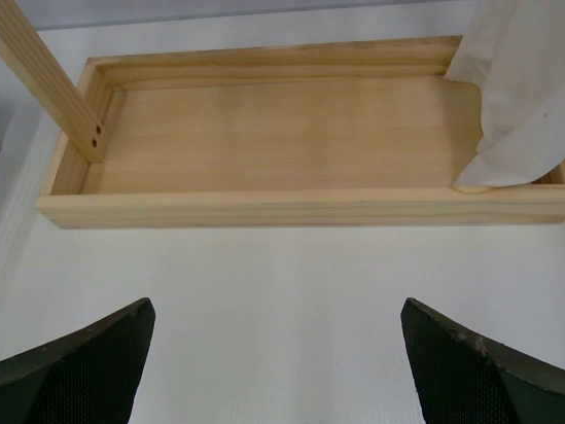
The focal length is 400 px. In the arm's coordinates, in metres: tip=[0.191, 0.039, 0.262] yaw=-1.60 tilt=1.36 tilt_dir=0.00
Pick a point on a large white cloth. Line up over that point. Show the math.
Large white cloth: pixel (538, 57)
Going straight down, the gripper lands at: (310, 399)
Gap right in the picture ≈ 0.225 m
Gap up in the picture ≈ 0.278 m
Picture right, in the arm's axes = (cos(yaw), sin(yaw)) = (cos(-1.60), sin(-1.60)) = (-0.029, -1.000)
Picture up, in the arm's axes = (-sin(yaw), cos(yaw)) = (1.000, -0.029)
Move = gap right × picture right + gap up × picture up = 0.225 × (-0.029, -1.000) + 0.278 × (1.000, -0.029) = (0.271, -0.233) m
New position = tip + move = (0.191, 0.039) + (0.271, -0.233) = (0.462, -0.194) m
Length of the move = √(0.271² + (-0.233)²) = 0.357 m
Lined up before moving (within 0.02 m)? 0.357 ≥ 0.02, so no
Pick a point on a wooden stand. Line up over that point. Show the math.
Wooden stand: pixel (340, 133)
Going straight down, the gripper lands at: (310, 399)
Gap right in the picture ≈ 0.046 m
Gap up in the picture ≈ 0.309 m
Picture right, in the arm's axes = (cos(yaw), sin(yaw)) = (cos(-1.60), sin(-1.60)) = (-0.029, -1.000)
Picture up, in the arm's axes = (-sin(yaw), cos(yaw)) = (1.000, -0.029)
Move = gap right × picture right + gap up × picture up = 0.046 × (-0.029, -1.000) + 0.309 × (1.000, -0.029) = (0.308, -0.055) m
New position = tip + move = (0.191, 0.039) + (0.308, -0.055) = (0.499, -0.016) m
Length of the move = √(0.308² + (-0.055)²) = 0.313 m
Lined up before moving (within 0.02 m)? 0.313 ≥ 0.02, so no
